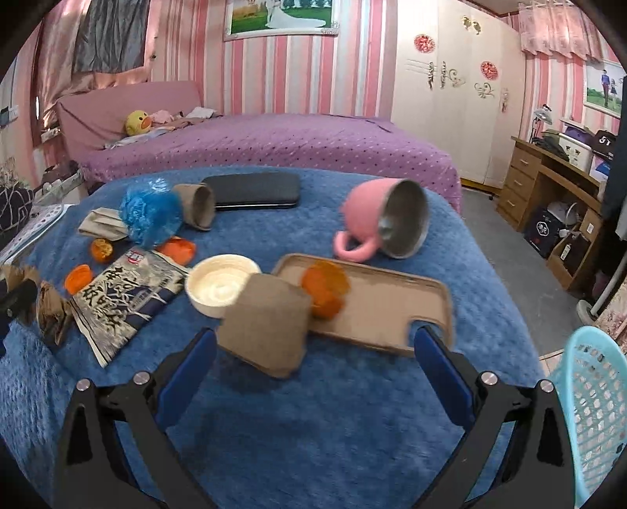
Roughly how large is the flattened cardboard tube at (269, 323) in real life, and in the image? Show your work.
Actual size ≈ 5.2 cm
Opposite edges: (231, 304), (305, 341)
Size in the image = √((305 - 231)² + (341 - 304)²) = 83 px
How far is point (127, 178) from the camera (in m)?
0.399
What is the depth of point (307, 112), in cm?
242.2
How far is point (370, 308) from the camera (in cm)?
17.7
